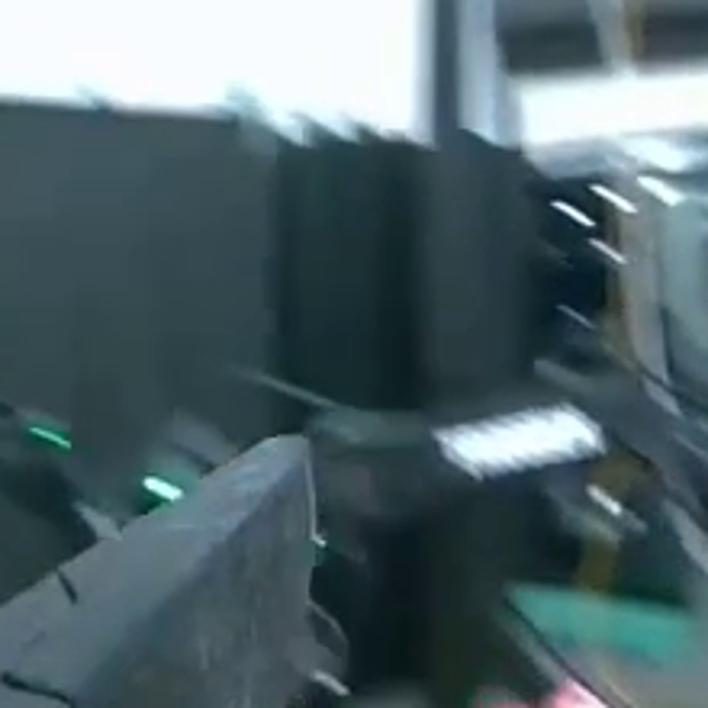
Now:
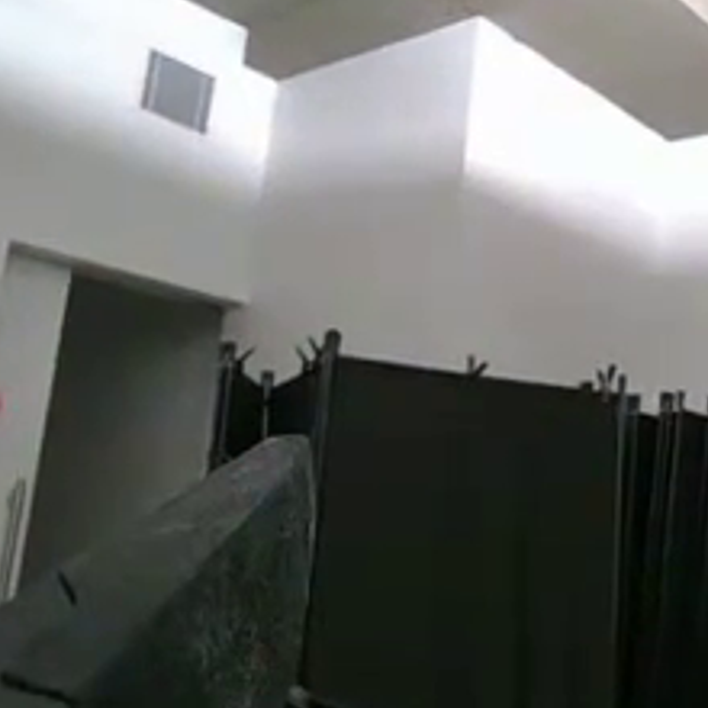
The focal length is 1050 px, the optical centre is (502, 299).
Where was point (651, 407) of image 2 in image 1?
[293, 133]
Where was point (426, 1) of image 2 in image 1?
out of view
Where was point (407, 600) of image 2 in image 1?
[48, 349]
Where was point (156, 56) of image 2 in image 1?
out of view
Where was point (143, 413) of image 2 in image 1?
out of view
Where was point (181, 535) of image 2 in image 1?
on the gripper
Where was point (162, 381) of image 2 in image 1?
out of view
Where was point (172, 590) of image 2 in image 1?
on the gripper
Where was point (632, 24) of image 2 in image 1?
out of view
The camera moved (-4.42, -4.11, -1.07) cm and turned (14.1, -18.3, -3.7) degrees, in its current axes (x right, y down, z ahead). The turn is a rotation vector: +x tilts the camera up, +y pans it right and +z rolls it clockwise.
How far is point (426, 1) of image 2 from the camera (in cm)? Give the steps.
Match in image 1: out of view, so can't triangulate
Depth ≈ 341.5 cm
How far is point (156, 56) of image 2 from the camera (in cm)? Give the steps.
Match in image 1: out of view, so can't triangulate
Depth ≈ 360.8 cm
